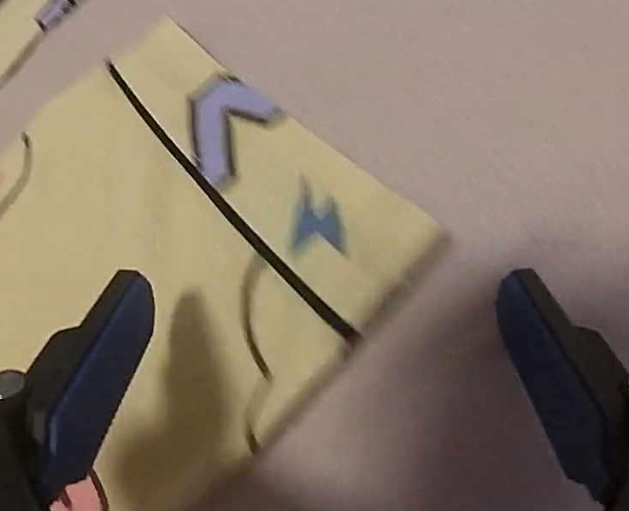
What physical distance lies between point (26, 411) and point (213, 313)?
2.52 inches

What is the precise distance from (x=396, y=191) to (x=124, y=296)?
0.07m

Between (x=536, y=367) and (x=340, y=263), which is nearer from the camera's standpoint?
(x=536, y=367)

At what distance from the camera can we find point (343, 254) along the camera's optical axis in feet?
0.42

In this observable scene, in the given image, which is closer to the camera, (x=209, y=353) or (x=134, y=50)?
(x=209, y=353)

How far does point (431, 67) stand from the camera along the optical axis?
0.471 feet

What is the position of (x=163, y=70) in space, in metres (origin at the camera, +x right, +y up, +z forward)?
(-0.055, 0.065, 0.176)

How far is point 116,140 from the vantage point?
6.61 inches

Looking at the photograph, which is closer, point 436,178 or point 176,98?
point 436,178

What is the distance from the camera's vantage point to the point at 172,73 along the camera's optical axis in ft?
0.57

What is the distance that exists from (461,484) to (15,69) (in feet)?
0.87

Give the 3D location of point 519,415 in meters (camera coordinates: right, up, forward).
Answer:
(0.042, -0.036, 0.103)

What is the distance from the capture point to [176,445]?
122mm

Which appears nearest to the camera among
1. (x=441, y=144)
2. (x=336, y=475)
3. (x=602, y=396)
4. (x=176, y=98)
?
(x=602, y=396)

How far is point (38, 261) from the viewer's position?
0.16 m

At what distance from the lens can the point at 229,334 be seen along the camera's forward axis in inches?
5.05

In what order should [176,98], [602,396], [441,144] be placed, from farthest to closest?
[176,98], [441,144], [602,396]

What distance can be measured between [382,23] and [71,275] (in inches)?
5.03

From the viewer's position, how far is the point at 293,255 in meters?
0.13

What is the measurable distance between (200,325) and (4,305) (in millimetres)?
78

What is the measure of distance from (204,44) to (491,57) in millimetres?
104

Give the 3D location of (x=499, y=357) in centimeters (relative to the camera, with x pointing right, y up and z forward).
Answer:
(4.0, -2.4, 10.9)

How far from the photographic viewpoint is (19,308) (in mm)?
153
